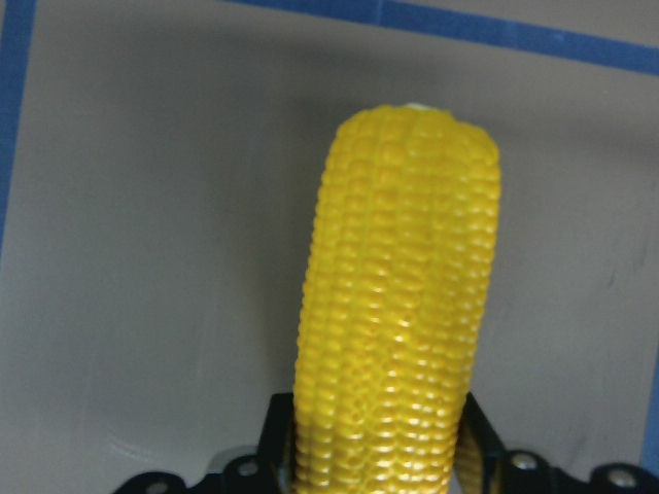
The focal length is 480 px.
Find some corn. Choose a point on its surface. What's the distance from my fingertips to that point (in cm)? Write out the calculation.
Where the fingertips would meet: pixel (369, 419), depth: about 16.0 cm
Corn: pixel (402, 256), depth: about 11.7 cm
Forward = object depth - fingertip depth = 11.7 - 16.0 = -4.3 cm
Right of the fingertips: about 0.5 cm
Down from the fingertips: about -5.6 cm
Straight-line distance = sqrt(forward^2 + right^2 + down^2) = sqrt((-4.3)^2 + 0.5^2 + (-5.6)^2) = 7.1 cm
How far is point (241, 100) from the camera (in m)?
0.16
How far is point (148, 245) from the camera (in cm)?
16.0
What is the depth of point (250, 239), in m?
0.16
